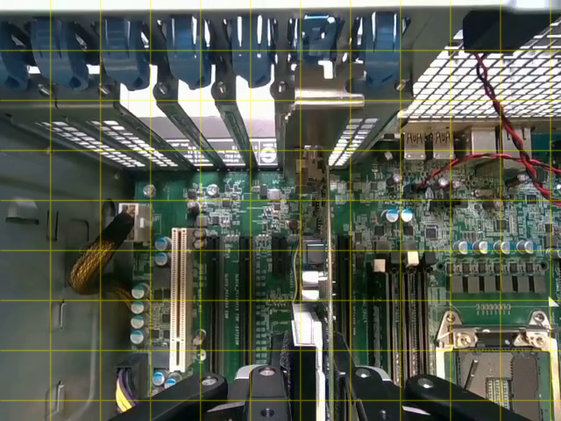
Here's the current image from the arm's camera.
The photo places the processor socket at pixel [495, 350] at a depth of 21 cm.
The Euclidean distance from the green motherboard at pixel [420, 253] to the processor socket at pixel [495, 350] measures 7 cm.
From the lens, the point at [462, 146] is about 21 cm away.
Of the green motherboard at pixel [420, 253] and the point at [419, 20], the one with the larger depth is the green motherboard at pixel [420, 253].
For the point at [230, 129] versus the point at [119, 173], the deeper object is the point at [119, 173].
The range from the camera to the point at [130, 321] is 23 cm.
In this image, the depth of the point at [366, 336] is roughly 22 cm.
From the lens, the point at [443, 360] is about 21 cm away.
